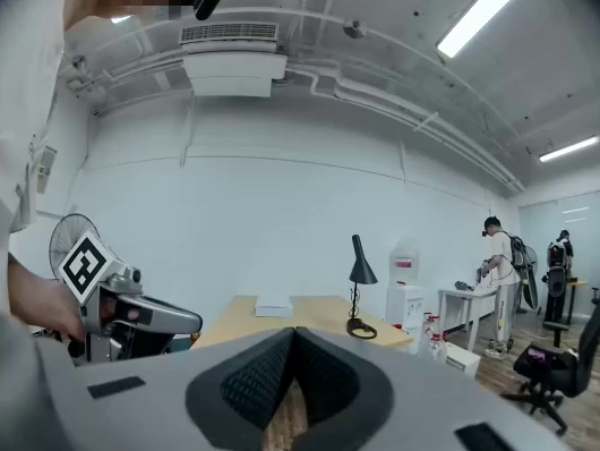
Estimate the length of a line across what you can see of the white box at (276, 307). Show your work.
Real size ~ 23.0 cm
Endpoints: (256, 307), (292, 307)
Size in pixels = 292 - 256 = 36 px
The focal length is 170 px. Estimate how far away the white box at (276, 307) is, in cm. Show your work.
Depth = focal length * real size / size in pixels = 170 * 23.0 / 36 = 108.6 cm
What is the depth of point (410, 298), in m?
1.523
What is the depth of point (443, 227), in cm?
201.8
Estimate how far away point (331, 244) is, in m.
1.722
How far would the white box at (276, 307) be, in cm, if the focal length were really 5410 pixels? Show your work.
Depth = focal length * real size / size in pixels = 5410 * 23.0 / 36 = 3456.4 cm
